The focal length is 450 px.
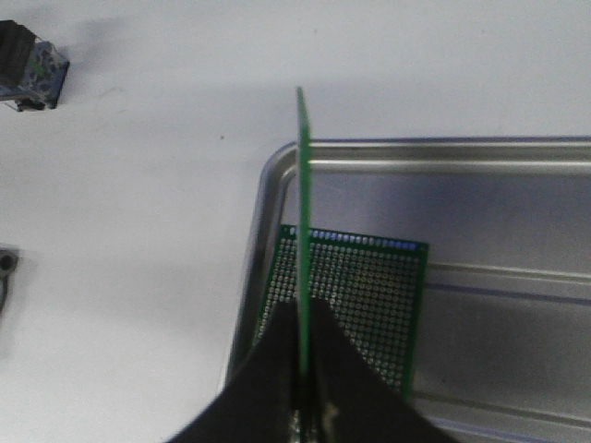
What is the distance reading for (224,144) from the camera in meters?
0.221

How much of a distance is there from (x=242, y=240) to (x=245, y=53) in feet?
0.332

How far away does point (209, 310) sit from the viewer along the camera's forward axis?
194 millimetres

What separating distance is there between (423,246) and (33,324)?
184 mm

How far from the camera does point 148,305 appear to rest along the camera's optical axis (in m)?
0.204

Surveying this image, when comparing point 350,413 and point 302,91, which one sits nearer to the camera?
point 350,413

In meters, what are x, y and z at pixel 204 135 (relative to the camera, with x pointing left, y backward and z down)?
(0.044, -0.226, -0.038)

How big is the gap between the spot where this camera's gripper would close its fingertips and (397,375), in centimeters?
6.1

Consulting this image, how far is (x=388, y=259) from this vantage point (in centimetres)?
17.4

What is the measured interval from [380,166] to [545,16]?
0.093 m

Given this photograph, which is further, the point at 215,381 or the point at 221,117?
the point at 221,117

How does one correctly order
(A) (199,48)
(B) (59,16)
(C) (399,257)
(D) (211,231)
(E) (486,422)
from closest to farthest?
(E) (486,422) → (C) (399,257) → (D) (211,231) → (A) (199,48) → (B) (59,16)

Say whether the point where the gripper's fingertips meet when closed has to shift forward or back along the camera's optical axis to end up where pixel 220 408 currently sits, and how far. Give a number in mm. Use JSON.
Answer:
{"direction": "back", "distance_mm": 46}

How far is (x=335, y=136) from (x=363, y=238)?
5.1 centimetres

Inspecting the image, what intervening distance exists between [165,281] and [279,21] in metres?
0.142

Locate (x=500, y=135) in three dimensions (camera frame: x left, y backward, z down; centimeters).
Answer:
(-8.2, -18.0, -3.0)

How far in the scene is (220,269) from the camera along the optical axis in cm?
19.9

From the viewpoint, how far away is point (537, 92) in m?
0.181

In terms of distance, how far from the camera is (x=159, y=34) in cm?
26.1

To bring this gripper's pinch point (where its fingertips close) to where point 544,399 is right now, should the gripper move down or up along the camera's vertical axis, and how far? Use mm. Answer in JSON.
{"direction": "down", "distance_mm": 28}

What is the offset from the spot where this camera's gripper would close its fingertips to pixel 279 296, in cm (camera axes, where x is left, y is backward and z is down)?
(0.8, -6.6, 0.3)

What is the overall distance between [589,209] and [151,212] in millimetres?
182

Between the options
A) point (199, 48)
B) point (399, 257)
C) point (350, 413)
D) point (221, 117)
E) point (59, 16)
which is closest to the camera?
point (350, 413)

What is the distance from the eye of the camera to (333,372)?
0.080 metres

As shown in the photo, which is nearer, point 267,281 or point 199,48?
point 267,281

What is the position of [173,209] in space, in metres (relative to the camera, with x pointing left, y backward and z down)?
(0.057, -0.217, -0.001)

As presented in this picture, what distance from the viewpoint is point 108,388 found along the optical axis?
0.644 feet
